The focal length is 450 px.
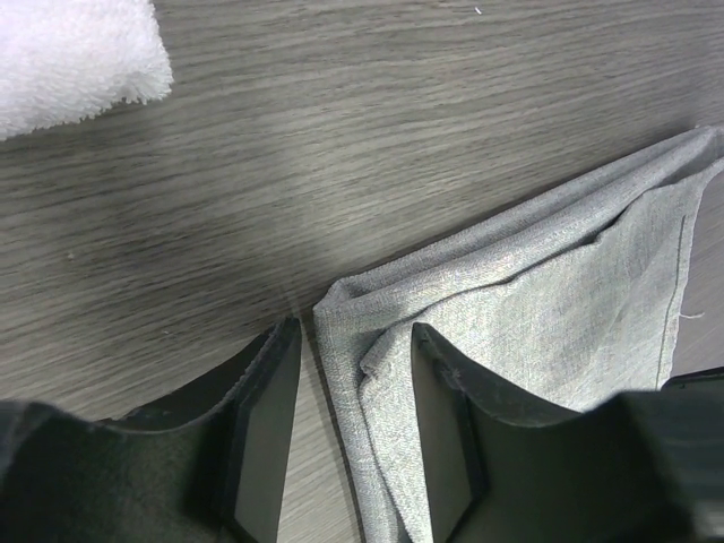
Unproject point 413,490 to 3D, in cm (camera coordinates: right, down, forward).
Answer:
(2.2, 9.4, 19.1)

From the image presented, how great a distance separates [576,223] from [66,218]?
0.18 meters

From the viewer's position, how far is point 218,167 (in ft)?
0.41

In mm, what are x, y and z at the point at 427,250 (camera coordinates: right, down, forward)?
(24, -9, 169)

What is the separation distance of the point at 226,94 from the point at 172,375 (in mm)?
85

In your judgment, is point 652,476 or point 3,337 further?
point 3,337

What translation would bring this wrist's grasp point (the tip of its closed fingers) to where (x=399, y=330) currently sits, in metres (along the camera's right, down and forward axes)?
(0.017, 0.003, 0.013)

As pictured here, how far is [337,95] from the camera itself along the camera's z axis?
137 mm

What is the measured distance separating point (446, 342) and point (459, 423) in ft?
0.15

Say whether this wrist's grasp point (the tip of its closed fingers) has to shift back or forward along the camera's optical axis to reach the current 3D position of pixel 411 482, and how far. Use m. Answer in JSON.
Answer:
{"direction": "forward", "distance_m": 0.040}

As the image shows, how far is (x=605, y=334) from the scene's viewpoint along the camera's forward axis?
0.25m

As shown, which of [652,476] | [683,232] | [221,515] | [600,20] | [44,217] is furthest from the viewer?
[683,232]

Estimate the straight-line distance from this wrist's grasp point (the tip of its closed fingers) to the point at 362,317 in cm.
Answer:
0.6

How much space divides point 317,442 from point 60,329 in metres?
0.10

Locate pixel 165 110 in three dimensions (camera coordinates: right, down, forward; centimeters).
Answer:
(-5.1, -4.3, 11.5)

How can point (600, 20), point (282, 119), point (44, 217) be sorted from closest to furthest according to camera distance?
point (44, 217) → point (282, 119) → point (600, 20)

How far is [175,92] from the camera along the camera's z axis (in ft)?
0.38

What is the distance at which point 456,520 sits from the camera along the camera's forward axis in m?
0.08

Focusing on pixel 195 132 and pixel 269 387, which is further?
pixel 195 132

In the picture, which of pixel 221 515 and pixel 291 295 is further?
pixel 291 295

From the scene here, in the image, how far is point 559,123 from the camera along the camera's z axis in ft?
0.62

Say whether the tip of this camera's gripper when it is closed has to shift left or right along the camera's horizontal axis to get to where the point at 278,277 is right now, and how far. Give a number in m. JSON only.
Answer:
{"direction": "left", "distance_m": 0.024}

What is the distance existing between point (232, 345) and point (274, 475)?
5.5 centimetres

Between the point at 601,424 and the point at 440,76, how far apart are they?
0.14 metres

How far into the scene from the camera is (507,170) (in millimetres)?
183

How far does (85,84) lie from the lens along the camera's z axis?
0.08m

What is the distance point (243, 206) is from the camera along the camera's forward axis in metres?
0.13
